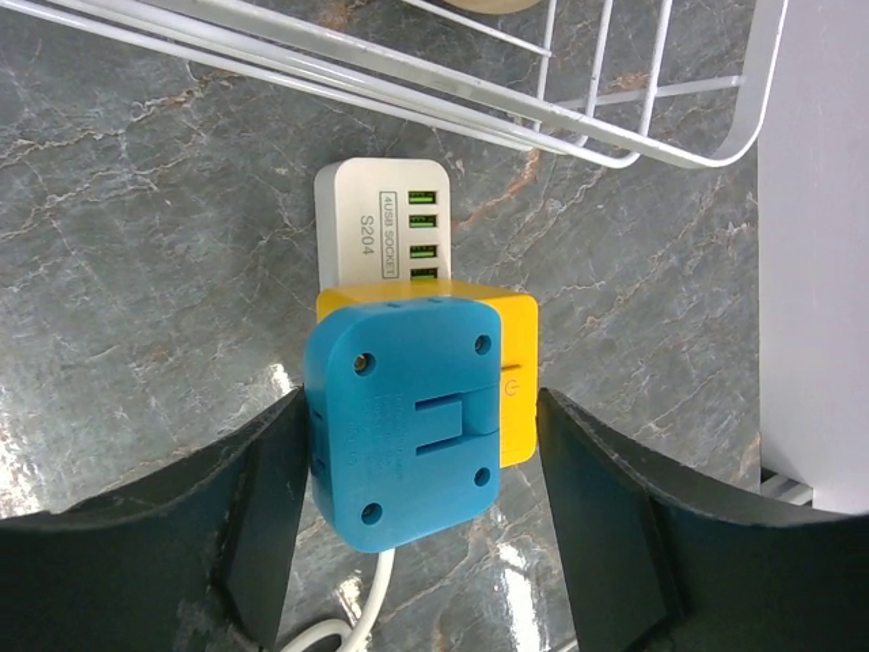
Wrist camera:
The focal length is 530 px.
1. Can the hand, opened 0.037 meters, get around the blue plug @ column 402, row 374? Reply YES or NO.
NO
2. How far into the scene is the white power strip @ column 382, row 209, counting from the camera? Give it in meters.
0.202 meters
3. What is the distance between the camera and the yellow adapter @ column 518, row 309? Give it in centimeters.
17.0 centimeters
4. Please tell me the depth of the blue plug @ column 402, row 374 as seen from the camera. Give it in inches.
5.4 inches
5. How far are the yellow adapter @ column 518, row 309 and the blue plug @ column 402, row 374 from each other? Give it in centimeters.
5.2 centimeters
